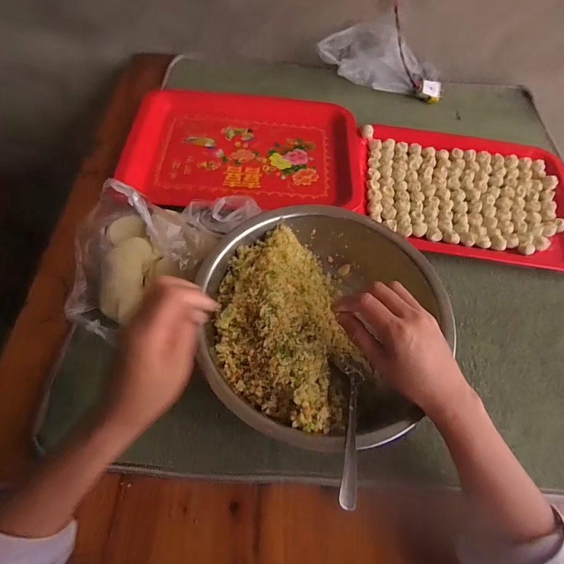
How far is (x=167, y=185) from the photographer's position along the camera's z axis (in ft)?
1.826

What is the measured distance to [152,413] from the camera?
0.289m

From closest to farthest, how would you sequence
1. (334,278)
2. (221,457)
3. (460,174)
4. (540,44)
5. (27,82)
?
(221,457) < (334,278) < (460,174) < (540,44) < (27,82)

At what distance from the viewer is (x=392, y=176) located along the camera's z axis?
59.0 cm

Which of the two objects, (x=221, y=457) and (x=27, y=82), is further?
(x=27, y=82)

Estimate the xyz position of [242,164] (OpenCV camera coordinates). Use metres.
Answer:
(-0.066, -0.194, 0.594)

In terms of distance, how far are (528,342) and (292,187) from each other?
396mm

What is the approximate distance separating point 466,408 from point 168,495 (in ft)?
0.981

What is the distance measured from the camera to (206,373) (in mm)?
348

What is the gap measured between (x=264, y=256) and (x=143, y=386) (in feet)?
0.669

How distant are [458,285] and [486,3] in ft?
1.792

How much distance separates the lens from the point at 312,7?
669 millimetres

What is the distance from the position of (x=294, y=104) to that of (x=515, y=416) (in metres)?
0.622

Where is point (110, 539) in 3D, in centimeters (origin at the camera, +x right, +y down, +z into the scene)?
(-16.5, 24.6, 34.3)

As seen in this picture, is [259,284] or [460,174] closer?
[259,284]

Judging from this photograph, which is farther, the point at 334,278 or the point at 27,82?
the point at 27,82

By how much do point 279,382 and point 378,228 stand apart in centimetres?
23.0

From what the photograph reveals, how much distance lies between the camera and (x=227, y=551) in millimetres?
344

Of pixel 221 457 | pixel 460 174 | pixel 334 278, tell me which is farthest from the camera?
pixel 460 174

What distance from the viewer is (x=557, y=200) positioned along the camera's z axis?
22.99 inches

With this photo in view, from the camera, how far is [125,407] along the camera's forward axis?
0.276m

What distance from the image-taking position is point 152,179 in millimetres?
557

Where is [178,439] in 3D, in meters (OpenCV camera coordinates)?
(-0.109, 0.166, 0.380)
